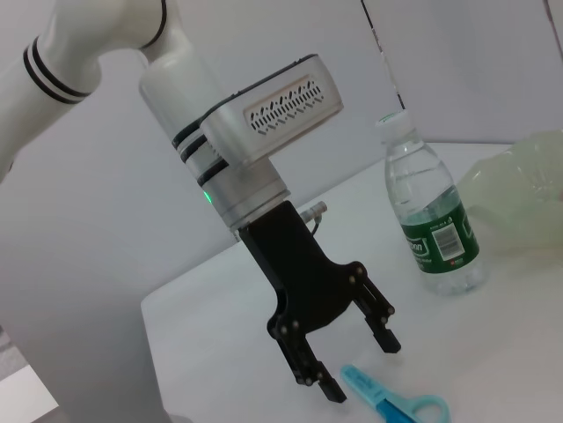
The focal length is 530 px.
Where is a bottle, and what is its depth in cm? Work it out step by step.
Position in the image: (425, 198)
Edges: (391, 114), (462, 293)
Span in pixels = √((462 − 391)² + (293 − 114)²) = 193 px
Physical span ≈ 18.2 cm
Depth = focal length × physical span / span in pixels = 530 × 18.2 / 193 = 50.0 cm
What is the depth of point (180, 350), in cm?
66.9
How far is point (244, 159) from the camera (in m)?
0.357
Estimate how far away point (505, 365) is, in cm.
39.9
